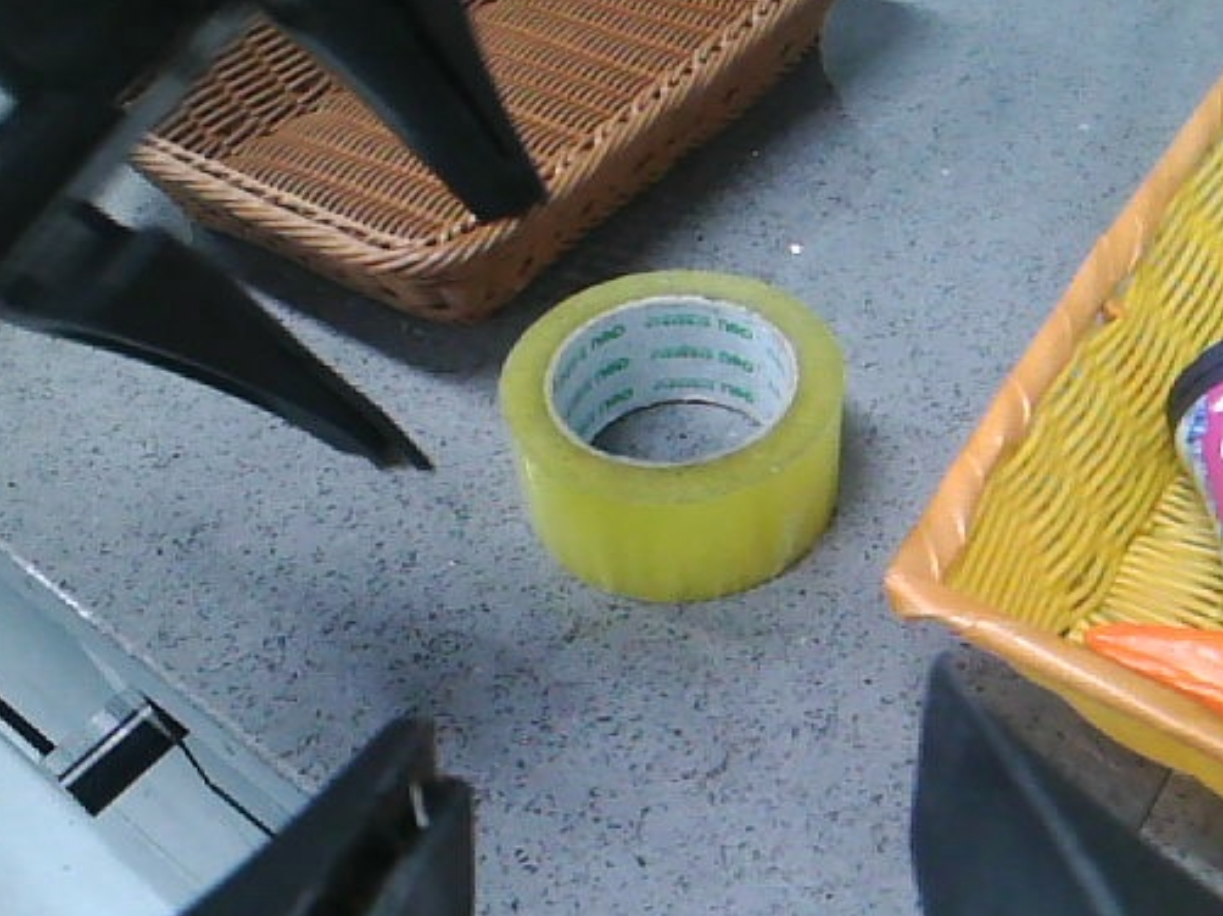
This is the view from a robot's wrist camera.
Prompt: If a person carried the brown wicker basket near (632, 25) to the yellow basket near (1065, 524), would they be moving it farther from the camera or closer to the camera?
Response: closer

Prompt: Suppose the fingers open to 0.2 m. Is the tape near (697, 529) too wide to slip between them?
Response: no

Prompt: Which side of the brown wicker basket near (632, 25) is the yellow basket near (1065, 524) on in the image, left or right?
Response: right

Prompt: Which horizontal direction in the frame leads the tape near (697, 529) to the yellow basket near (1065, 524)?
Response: right

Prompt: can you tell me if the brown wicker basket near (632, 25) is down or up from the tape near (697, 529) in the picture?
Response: up

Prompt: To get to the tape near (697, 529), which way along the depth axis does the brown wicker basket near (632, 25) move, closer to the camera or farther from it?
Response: closer

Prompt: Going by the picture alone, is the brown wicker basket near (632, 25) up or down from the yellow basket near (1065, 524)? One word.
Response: up

